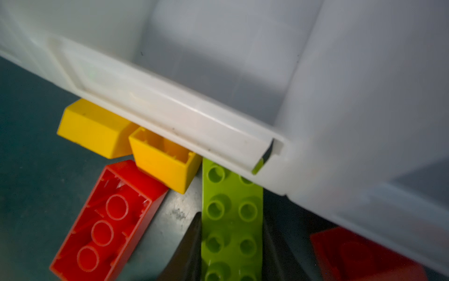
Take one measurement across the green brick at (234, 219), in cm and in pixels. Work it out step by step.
Physical span: about 2.9 cm
Opposite edges: (201, 219), (262, 220)
Span in the image = sqrt((262 - 201)^2 + (220 - 219)^2) = 61 px
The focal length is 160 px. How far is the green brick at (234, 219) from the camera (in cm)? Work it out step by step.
Distance = focal length * physical span / span in the image = 160 * 2.9 / 61 = 7.6 cm
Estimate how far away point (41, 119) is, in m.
0.117
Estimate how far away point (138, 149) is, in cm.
7.9
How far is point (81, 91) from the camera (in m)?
0.075
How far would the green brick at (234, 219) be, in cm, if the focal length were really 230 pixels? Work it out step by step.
Distance = focal length * physical span / span in the image = 230 * 2.9 / 61 = 10.9 cm
